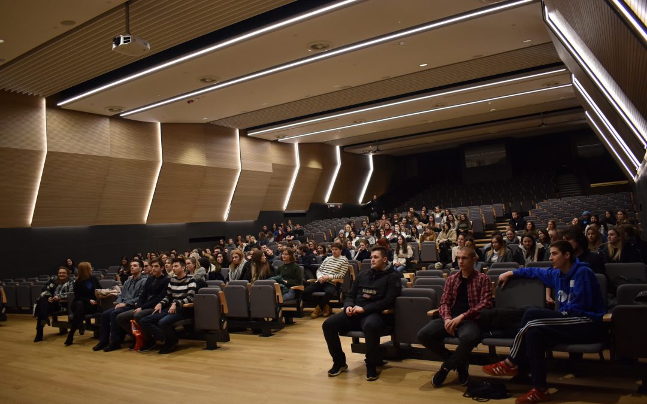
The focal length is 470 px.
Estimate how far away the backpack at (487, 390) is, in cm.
330.7
